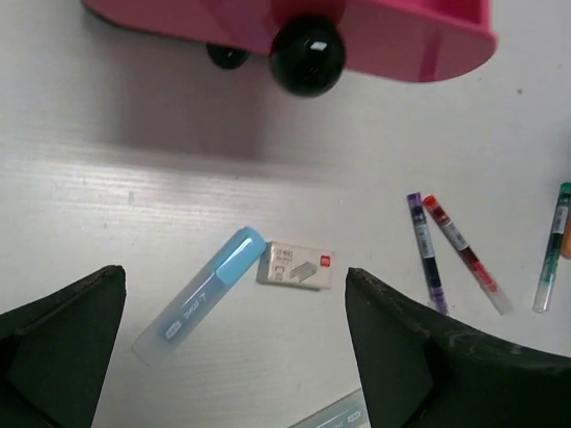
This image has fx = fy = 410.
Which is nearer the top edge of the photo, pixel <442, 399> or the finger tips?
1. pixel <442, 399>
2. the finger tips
2.
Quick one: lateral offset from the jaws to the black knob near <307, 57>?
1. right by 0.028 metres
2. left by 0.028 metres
1.
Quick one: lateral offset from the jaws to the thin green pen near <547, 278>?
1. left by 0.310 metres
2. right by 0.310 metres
2.
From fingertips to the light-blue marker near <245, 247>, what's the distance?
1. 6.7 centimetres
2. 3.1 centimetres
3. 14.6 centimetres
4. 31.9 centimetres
3.
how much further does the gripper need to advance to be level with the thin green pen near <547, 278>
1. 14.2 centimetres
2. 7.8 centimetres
1.
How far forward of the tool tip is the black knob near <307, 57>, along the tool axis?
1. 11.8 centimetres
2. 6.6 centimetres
2.
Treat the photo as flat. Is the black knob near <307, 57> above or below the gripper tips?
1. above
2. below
1.
